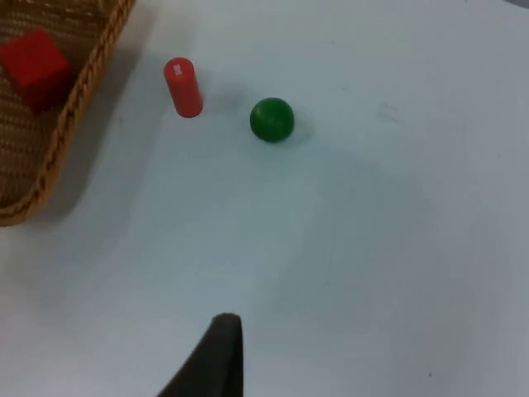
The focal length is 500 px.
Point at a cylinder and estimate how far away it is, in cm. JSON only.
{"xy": [183, 87], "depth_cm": 49.2}
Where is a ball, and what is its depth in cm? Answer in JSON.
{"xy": [273, 118], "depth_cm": 49.1}
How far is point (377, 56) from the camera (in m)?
0.559
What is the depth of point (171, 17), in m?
0.593
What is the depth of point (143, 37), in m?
0.583
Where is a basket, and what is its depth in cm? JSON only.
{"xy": [75, 123], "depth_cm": 46.8}
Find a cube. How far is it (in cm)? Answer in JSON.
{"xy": [35, 67], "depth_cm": 49.0}
